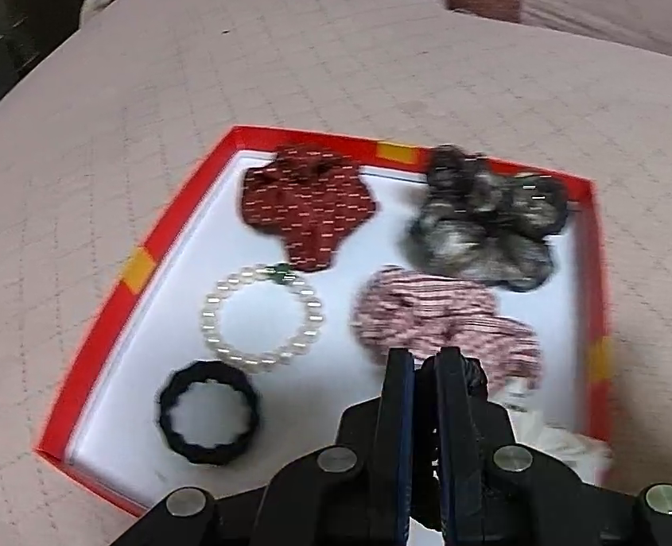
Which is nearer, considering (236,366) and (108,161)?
(236,366)

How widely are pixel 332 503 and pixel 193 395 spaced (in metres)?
0.186

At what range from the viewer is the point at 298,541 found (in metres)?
0.065

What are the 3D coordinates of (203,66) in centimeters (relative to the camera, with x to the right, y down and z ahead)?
(-14.9, -21.4, 47.7)

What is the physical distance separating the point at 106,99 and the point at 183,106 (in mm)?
113

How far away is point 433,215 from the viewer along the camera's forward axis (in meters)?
0.258

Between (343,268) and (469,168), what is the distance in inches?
3.66

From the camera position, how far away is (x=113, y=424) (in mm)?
241

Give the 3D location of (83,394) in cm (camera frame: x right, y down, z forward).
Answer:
(-14.3, 6.8, 24.1)

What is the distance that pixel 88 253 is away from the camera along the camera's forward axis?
0.329 m

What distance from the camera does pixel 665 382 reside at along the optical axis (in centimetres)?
22.5

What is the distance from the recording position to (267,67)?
458 mm

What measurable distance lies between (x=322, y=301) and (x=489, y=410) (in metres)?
0.185

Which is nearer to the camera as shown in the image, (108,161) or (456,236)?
(456,236)

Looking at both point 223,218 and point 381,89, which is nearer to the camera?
point 223,218

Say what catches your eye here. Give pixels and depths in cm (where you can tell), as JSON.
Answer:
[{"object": "grey-black scrunchie", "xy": [483, 221], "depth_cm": 25.2}, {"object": "pink striped scrunchie", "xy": [440, 321], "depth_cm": 22.7}, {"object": "black scalloped bangle", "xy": [208, 414]}, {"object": "white pearl bracelet", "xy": [261, 316]}, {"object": "shallow red-rimmed box", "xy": [134, 271], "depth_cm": 27.8}, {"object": "dark red patterned scrunchie", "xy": [308, 199], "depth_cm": 28.5}]

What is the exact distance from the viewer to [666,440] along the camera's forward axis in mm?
204

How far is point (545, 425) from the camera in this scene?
0.187 m
